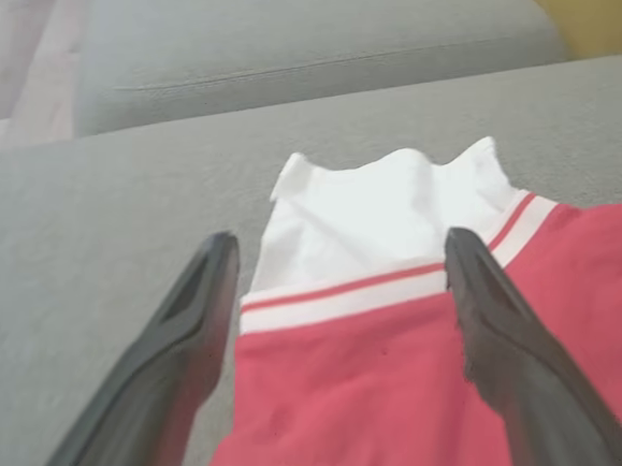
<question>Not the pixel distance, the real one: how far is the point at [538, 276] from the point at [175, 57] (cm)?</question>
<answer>Close to 42.1 cm.</answer>
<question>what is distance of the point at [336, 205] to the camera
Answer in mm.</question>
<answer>Approximately 263 mm.</answer>
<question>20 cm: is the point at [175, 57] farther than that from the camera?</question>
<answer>Yep</answer>
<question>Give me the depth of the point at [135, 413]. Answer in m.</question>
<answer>About 0.070 m from the camera.</answer>
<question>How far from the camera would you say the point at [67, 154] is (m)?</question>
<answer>Roughly 0.356 m.</answer>
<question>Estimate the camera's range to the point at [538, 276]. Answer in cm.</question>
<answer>Maybe 22.3 cm.</answer>
